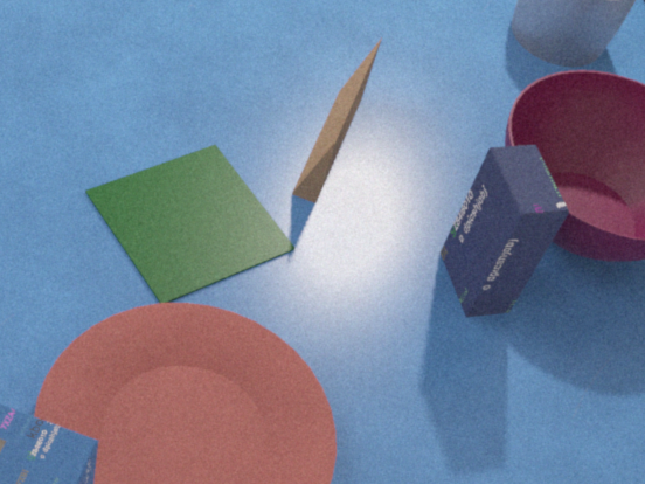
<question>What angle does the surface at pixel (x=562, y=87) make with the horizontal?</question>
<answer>approx. 76°</answer>
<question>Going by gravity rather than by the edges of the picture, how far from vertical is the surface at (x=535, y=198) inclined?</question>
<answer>approx. 90°</answer>
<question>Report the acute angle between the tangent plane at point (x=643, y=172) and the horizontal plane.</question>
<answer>approx. 51°</answer>
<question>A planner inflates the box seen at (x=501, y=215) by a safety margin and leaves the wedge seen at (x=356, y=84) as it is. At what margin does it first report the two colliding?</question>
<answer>approx. 9 cm</answer>
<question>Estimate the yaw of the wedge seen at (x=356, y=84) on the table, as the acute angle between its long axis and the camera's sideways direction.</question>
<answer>approx. 72°</answer>
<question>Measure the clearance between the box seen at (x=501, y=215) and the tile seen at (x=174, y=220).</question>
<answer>approx. 10 cm</answer>
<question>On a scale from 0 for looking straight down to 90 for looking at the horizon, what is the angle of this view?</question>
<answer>approx. 41°</answer>
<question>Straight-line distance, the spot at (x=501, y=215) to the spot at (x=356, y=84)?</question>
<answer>approx. 15 cm</answer>
